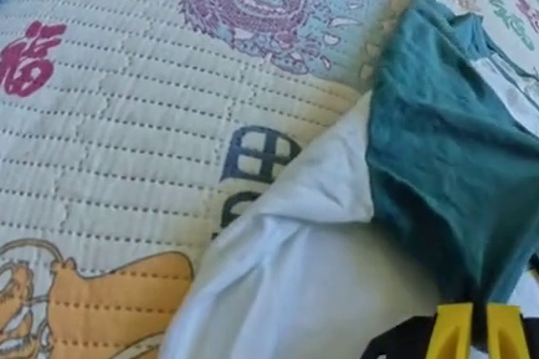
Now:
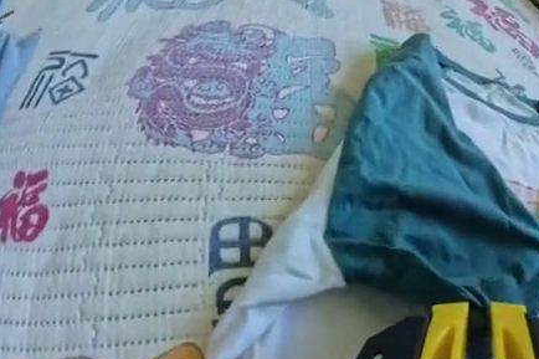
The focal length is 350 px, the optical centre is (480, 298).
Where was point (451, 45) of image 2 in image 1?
[497, 31]
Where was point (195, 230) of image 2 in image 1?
[215, 128]
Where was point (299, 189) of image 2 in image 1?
[335, 117]
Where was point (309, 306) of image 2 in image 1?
[333, 236]
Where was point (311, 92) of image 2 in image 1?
[363, 30]
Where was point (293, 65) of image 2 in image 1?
[350, 0]
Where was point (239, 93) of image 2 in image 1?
[292, 8]
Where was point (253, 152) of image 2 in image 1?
[297, 67]
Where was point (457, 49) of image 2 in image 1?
[502, 37]
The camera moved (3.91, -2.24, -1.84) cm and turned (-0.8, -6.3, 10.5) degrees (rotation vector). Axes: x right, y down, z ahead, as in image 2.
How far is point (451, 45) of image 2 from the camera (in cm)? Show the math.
Match in image 1: (497, 31)
Lens distortion: too large to triangulate
Depth by eye ~ 42.0 cm
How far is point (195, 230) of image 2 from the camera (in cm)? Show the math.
Match in image 1: (215, 128)
Lens distortion: too large to triangulate
Depth by eye ~ 16.5 cm
